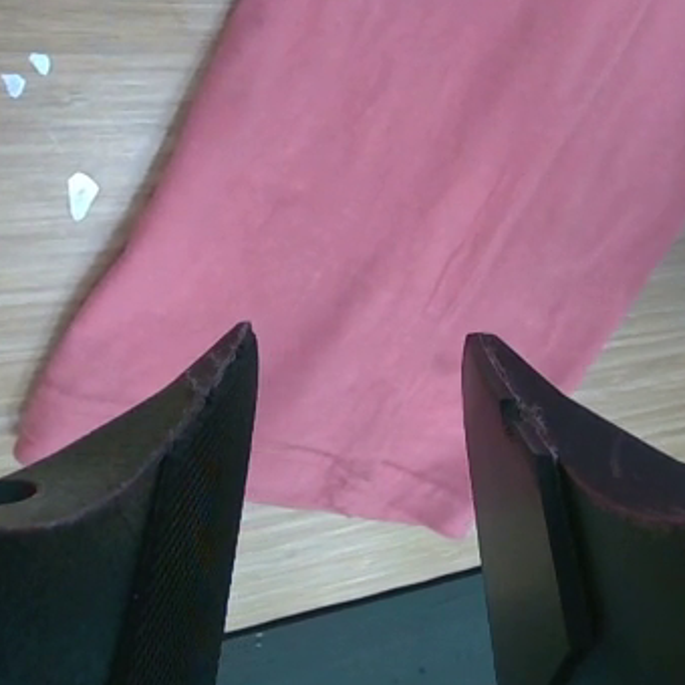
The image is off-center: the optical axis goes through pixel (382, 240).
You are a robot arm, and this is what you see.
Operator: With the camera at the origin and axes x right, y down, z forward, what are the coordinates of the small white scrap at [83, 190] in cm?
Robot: -10.0, -1.7, 26.3
